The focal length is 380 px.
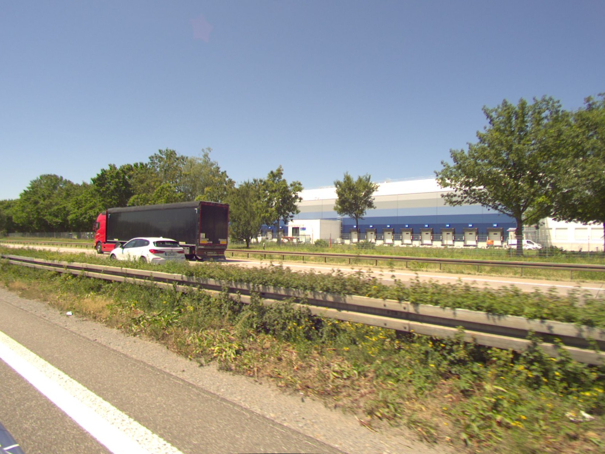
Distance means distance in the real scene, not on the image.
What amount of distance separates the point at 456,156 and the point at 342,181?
1372 cm

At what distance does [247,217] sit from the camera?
25.1 m

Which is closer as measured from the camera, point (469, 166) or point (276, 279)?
point (276, 279)

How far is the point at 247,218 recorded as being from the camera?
82.9ft

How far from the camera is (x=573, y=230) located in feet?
254

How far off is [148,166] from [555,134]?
60.5 meters

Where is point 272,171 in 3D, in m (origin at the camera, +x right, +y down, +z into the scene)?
(-4.09, -7.04, 49.45)

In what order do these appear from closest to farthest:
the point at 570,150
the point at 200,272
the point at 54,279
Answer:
the point at 54,279 < the point at 200,272 < the point at 570,150

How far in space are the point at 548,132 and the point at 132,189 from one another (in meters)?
69.6

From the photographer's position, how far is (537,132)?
1230 inches

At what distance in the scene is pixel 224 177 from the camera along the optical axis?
202 ft

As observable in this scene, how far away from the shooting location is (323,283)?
1328 centimetres

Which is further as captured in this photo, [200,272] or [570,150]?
[570,150]

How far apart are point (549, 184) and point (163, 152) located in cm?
5812

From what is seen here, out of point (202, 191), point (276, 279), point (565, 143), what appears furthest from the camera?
point (202, 191)

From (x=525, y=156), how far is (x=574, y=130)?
143 inches

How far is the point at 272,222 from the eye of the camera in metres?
48.7

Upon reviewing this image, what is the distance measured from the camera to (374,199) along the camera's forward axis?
4502cm

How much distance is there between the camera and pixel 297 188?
5024 centimetres

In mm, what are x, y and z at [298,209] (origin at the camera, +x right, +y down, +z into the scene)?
(-682, -2403, 52150)

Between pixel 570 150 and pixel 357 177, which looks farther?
pixel 357 177

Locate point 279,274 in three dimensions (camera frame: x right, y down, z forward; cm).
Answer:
(-103, 202, 1635)

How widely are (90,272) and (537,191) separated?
38078mm
